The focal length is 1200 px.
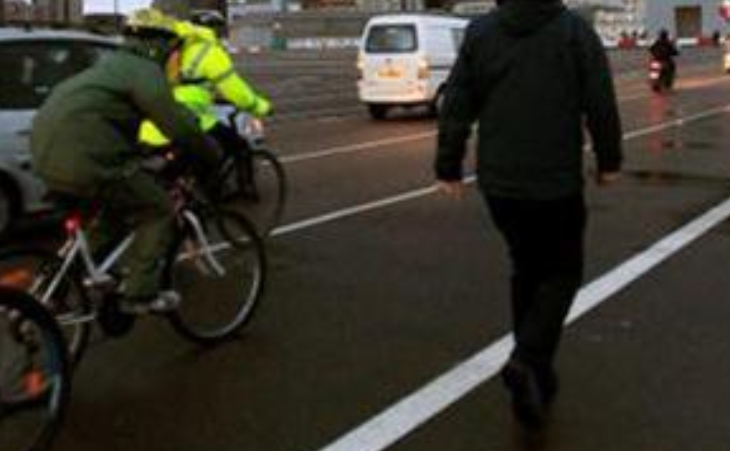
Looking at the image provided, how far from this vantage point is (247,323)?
655cm

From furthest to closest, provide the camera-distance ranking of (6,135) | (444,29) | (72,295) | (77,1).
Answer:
(77,1), (444,29), (6,135), (72,295)

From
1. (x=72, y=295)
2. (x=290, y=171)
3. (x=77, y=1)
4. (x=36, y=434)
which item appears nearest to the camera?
(x=36, y=434)

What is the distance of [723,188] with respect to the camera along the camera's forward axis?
11.7 meters

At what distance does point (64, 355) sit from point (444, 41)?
58.7 feet

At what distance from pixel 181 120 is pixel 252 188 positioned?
4959 mm

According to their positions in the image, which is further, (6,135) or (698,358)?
(6,135)

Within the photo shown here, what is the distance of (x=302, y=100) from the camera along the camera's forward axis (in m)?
29.7

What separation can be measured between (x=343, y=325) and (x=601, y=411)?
188cm

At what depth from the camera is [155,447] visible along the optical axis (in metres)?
4.69

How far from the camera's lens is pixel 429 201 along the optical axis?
1103cm

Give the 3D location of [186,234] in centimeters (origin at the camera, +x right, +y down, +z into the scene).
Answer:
(-92, 4, 624)

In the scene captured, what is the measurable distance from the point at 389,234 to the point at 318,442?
4.73 metres

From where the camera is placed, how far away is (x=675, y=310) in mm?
6688

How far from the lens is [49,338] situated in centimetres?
457

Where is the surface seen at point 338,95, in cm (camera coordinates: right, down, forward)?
(-71, -349, 3182)

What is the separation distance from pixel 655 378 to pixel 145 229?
7.98 feet

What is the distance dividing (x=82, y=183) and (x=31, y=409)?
4.06 feet

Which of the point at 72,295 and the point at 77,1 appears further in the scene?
the point at 77,1

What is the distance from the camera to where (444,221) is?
9844 mm

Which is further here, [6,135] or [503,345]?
[6,135]

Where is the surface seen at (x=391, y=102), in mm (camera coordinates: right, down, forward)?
(476, -2190, 21202)

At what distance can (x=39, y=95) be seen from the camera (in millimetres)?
9373
